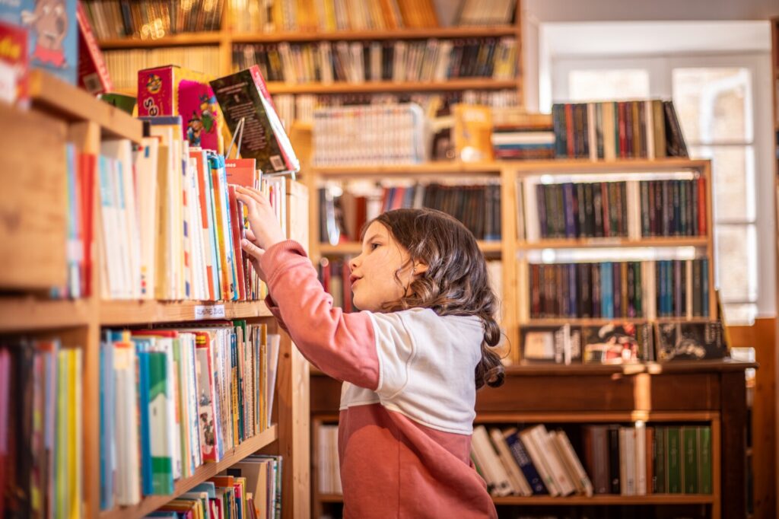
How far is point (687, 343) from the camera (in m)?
2.768
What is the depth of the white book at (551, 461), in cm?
266.6
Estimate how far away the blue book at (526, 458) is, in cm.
267.6
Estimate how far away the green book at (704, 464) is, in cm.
263.7
